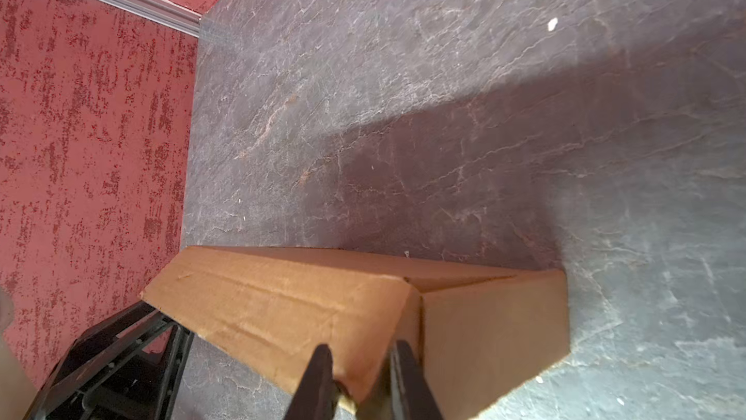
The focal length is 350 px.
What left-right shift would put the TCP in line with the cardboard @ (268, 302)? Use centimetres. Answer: I'd say 3.5 centimetres left.
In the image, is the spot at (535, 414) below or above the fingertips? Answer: In the image, the spot at (535, 414) is below the fingertips.
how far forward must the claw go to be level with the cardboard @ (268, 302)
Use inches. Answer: About 1.7 inches, forward only.
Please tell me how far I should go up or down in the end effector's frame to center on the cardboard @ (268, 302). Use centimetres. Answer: Move 2.5 centimetres down.
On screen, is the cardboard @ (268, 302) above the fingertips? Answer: Yes.
